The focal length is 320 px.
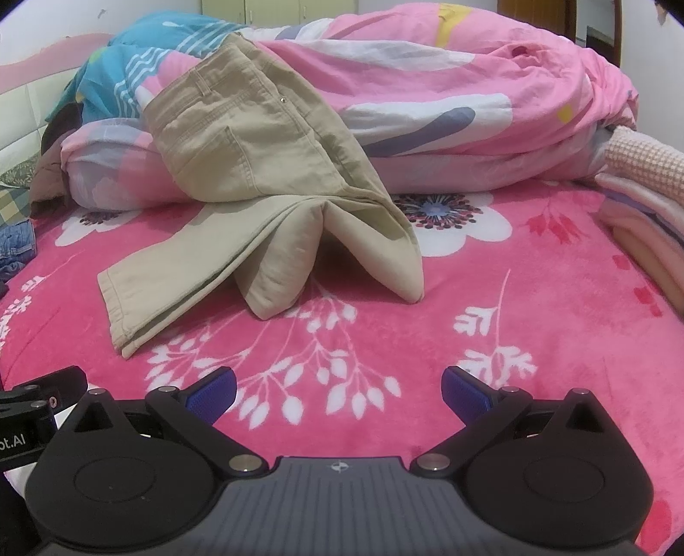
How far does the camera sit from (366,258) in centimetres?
29.9

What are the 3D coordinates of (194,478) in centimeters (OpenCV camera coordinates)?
(-2.8, 3.8, 4.9)

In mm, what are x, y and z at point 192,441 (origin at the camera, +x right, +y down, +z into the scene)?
(-35, 37, 63)

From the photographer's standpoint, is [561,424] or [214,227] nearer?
[561,424]

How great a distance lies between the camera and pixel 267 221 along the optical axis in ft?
0.963

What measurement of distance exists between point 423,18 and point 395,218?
0.426 meters

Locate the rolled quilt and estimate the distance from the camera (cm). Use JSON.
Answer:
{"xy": [451, 96], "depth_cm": 42.6}

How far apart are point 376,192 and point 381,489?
32.0 centimetres

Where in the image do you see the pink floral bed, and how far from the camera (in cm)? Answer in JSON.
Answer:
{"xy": [494, 299], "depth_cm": 31.1}

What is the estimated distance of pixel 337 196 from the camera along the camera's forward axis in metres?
0.327

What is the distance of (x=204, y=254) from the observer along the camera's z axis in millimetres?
331

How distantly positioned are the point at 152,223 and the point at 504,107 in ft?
1.931

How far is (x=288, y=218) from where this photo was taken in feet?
0.945

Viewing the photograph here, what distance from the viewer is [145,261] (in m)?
0.355

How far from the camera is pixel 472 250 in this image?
383mm

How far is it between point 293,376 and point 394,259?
0.460 feet

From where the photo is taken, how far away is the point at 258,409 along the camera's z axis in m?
0.225

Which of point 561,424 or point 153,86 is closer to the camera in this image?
point 561,424

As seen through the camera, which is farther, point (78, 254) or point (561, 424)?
point (78, 254)
